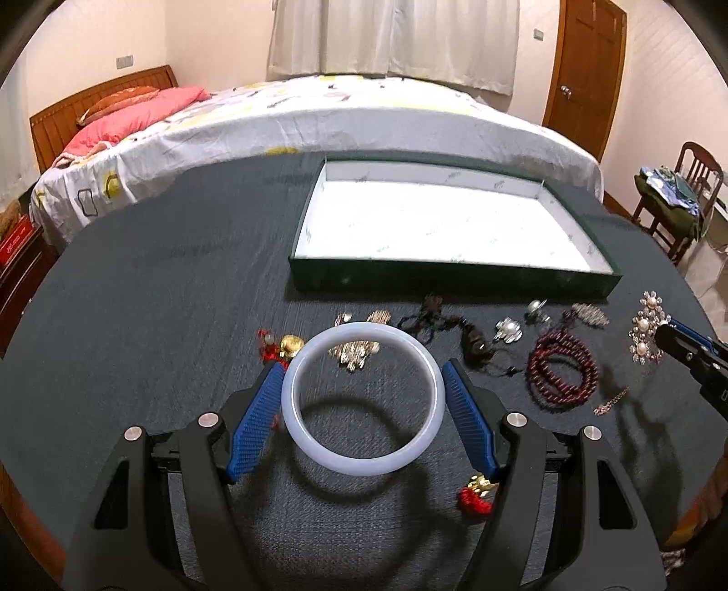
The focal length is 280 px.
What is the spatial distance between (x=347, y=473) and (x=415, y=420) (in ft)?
0.244

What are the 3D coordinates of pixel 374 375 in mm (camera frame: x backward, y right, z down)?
(-174, 7, 53)

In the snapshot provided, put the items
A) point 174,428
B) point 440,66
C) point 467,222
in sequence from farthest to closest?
point 440,66 → point 467,222 → point 174,428

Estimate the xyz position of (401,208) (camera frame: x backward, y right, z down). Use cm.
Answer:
(-31.1, 4.3, -9.8)

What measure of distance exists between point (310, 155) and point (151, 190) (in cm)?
46.4

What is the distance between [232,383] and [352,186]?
0.919 ft

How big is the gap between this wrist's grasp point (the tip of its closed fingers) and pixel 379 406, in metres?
0.045

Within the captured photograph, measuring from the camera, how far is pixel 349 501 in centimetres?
11.9

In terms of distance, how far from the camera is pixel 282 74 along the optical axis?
1389 mm

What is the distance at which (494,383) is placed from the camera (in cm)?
16.9

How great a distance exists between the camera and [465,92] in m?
1.489

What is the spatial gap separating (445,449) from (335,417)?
6.8cm

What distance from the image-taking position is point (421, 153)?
0.513 m

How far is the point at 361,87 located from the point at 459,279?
1077 millimetres

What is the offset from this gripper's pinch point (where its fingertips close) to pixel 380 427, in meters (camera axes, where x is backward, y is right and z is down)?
(-0.020, 0.010, 0.043)

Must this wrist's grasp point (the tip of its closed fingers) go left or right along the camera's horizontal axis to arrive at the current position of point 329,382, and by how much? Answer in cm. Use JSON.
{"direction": "left", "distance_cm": 2.2}

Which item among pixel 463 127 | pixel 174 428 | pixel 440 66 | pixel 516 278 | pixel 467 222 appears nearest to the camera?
pixel 174 428

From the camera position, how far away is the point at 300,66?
1.361 metres

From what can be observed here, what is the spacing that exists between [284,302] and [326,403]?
89 millimetres

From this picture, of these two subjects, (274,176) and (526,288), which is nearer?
(526,288)

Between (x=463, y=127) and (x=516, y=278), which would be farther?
(x=463, y=127)

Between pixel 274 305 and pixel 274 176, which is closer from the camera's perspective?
pixel 274 305

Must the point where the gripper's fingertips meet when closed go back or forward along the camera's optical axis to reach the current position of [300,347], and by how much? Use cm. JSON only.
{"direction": "forward", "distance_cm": 5.0}

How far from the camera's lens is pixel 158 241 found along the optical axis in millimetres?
271

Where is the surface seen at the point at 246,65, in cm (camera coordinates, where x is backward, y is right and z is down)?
(-134.3, -82.6, -160.1)

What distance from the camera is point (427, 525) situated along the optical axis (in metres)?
0.109

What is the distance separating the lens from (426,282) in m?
0.211
